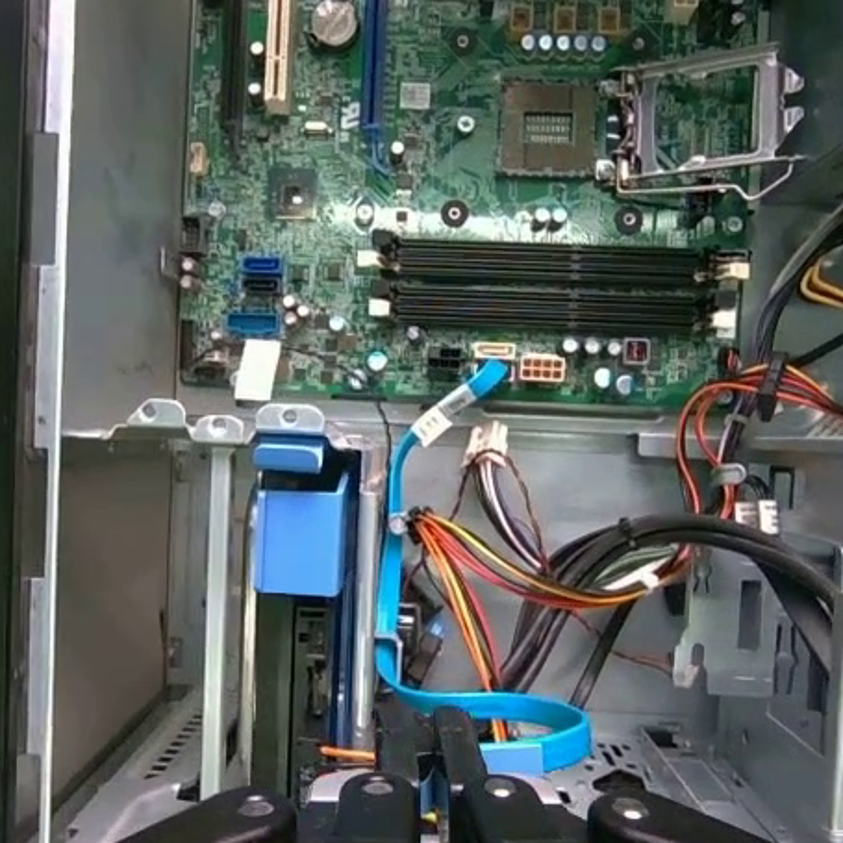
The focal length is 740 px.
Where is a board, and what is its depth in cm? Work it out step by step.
Position in the image: (293, 193)
Edges: (186, 189), (745, 208)
Apparent size = sqrt((745 - 186)**2 + (208 - 189)**2) = 559 px
Real size ~ 24.3 cm
Depth = focal length * real size / apparent size = 740 * 24.3 / 559 = 32.2 cm
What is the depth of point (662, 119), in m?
0.312
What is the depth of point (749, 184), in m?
0.301
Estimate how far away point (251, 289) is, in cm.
31.9
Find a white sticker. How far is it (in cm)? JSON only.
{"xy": [414, 93], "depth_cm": 31.8}
